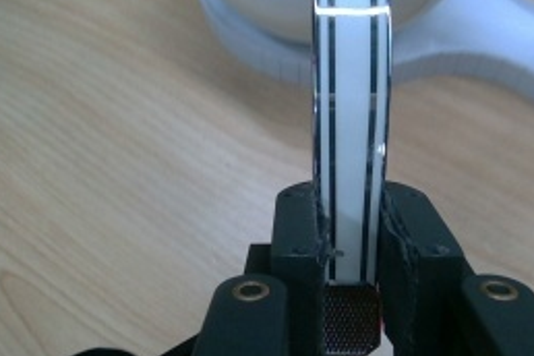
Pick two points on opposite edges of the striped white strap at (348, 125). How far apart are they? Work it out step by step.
Real size ≈ 1.4 cm
Endpoints: (315, 125), (386, 125)
Apparent size = 386 - 315 = 71 px
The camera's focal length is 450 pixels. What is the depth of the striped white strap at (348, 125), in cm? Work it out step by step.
Distance = focal length × real size / apparent size = 450 × 1.4 / 71 = 8.9 cm
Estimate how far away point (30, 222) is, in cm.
19.2
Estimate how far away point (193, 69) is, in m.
0.234
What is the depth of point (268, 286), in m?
0.071
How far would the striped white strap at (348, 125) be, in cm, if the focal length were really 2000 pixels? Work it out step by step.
Distance = focal length × real size / apparent size = 2000 × 1.4 / 71 = 39.4 cm
